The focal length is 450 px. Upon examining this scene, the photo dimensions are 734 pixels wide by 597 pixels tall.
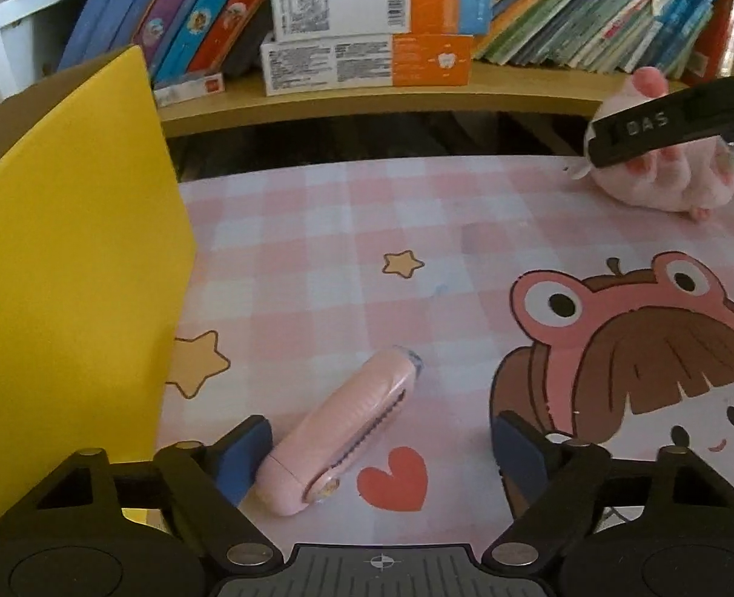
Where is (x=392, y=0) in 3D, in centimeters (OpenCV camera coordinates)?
(1.4, -19.2, 24.6)

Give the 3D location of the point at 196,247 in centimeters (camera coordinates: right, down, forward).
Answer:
(-9.3, -2.8, 23.5)

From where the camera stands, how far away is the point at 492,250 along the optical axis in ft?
0.74

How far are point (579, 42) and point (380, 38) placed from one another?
18.8cm

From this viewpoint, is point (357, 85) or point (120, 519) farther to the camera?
point (357, 85)

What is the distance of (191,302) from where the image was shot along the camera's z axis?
21.0 centimetres

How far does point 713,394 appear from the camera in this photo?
15.8cm

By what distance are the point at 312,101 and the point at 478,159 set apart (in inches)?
4.70

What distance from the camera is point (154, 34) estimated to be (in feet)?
0.93

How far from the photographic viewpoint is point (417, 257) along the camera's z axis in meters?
0.23

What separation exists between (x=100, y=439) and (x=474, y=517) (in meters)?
0.12

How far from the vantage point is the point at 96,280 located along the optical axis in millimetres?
128

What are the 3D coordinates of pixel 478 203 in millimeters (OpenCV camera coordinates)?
(65, -56, 257)

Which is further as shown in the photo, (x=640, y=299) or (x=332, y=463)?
(x=640, y=299)

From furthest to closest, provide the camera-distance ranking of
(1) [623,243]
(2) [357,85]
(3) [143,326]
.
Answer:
(2) [357,85] → (1) [623,243] → (3) [143,326]

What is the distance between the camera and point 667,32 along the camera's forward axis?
0.30 meters

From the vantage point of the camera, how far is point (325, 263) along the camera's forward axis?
22.5cm

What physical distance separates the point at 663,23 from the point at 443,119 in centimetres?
24.6

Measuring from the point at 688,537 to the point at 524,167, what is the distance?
27.2cm

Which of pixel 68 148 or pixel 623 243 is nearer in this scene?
pixel 68 148

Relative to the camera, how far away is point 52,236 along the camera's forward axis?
104 mm

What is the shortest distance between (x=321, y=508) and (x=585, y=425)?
10.3cm

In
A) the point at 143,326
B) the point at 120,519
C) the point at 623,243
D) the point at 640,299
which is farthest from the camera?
the point at 623,243
